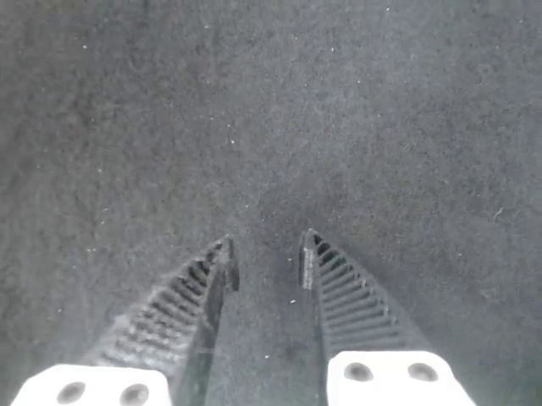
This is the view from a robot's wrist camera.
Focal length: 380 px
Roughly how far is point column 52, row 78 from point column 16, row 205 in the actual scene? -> 5.0 centimeters
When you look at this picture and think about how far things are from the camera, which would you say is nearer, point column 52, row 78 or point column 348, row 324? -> Point column 348, row 324
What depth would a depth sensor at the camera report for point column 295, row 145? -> 14.1 centimeters
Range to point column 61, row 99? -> 14.5 centimeters
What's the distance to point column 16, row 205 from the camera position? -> 14.5 centimeters
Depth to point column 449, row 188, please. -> 13.8 centimeters
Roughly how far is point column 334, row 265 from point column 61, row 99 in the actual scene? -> 11.7 centimeters
